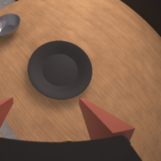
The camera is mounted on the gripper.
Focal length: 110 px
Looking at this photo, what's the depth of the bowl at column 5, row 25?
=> 324 millimeters.
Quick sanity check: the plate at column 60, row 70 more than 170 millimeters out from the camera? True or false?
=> True.
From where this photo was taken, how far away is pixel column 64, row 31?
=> 380 millimeters.
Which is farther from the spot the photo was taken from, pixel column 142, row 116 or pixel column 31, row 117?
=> Pixel column 142, row 116.
